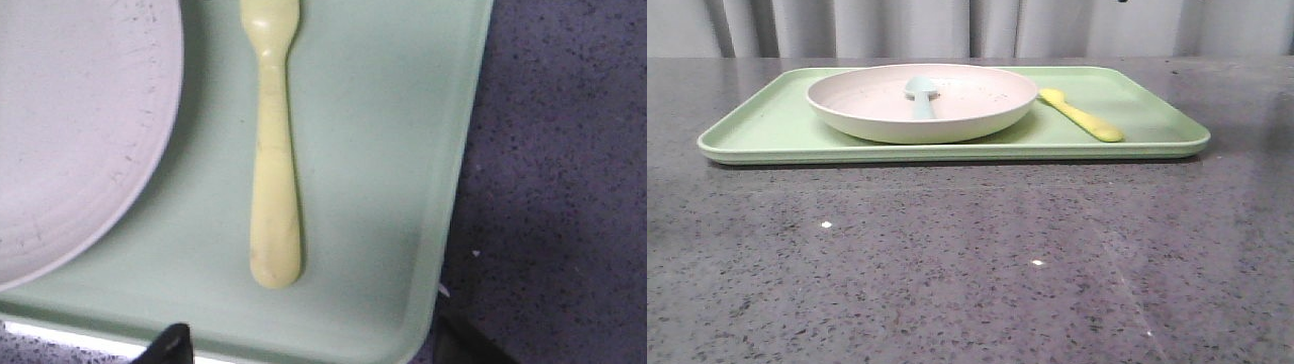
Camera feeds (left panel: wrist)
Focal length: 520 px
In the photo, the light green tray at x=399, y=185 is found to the right of the gripper.
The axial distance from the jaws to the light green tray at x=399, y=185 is 12.9 centimeters.
